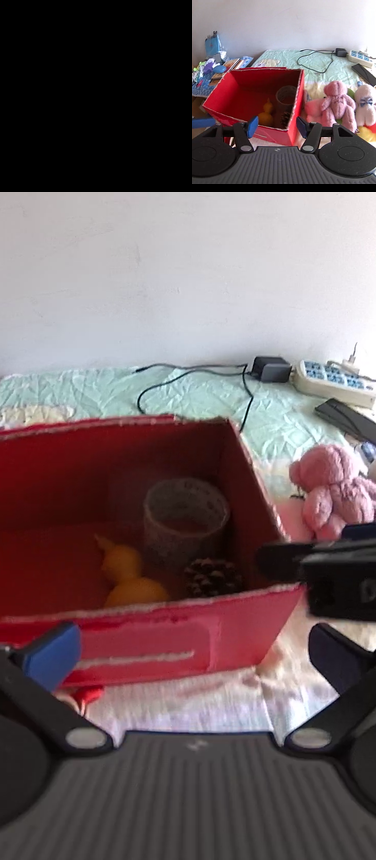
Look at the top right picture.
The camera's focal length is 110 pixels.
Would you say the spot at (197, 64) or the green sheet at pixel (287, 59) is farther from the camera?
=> The spot at (197, 64)
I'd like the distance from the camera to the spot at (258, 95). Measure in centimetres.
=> 44 centimetres
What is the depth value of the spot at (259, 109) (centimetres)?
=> 38 centimetres
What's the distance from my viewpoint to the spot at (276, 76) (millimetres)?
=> 347 millimetres
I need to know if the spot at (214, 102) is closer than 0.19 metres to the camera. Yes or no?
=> No
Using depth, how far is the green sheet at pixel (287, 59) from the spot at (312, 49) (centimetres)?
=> 19 centimetres
